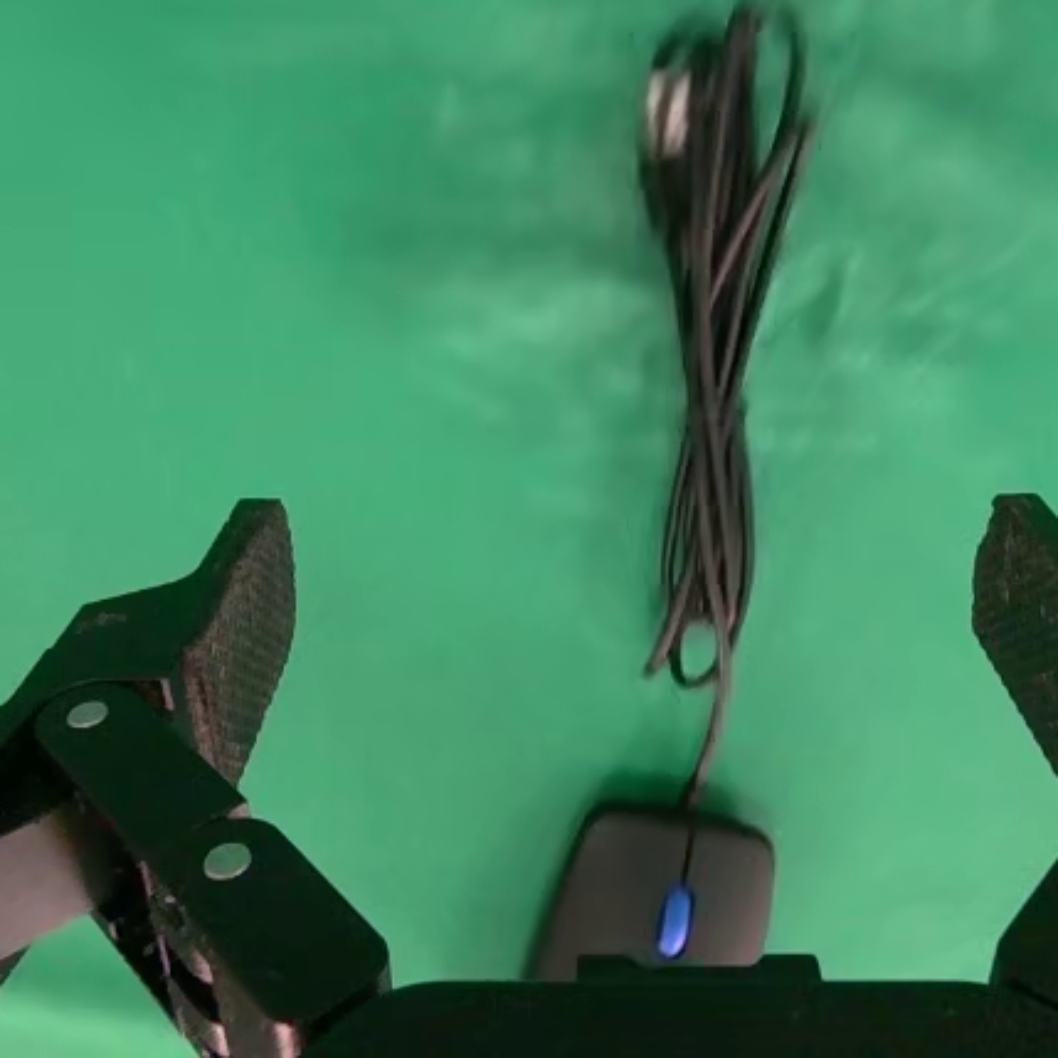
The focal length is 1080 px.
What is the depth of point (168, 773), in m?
0.09
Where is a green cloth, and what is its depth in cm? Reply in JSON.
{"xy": [82, 218], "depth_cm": 21.2}
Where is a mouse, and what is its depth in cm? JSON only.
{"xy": [662, 898], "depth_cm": 26.7}
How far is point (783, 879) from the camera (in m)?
0.28
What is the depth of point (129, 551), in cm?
23.3
